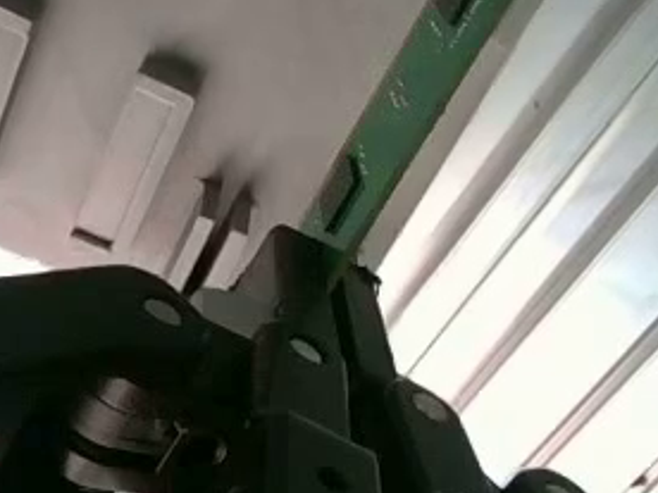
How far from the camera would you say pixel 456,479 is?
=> From where the picture was taken, pixel 456,479 is about 12 cm away.
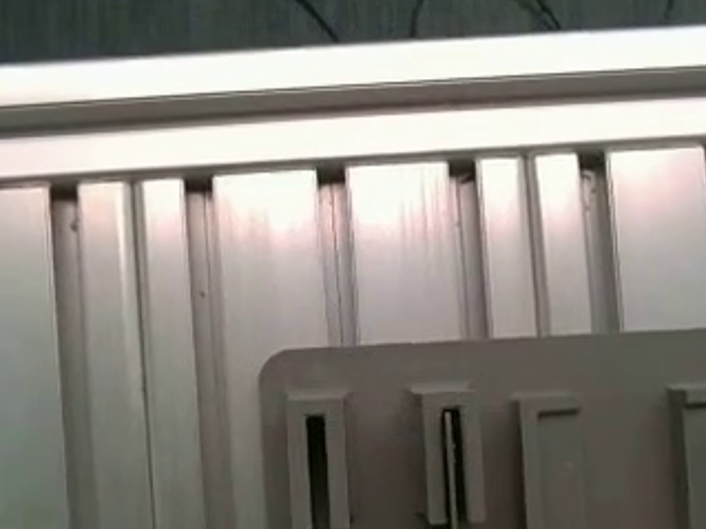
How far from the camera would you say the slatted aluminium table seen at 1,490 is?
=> From where the picture was taken, the slatted aluminium table seen at 1,490 is about 25 cm away.
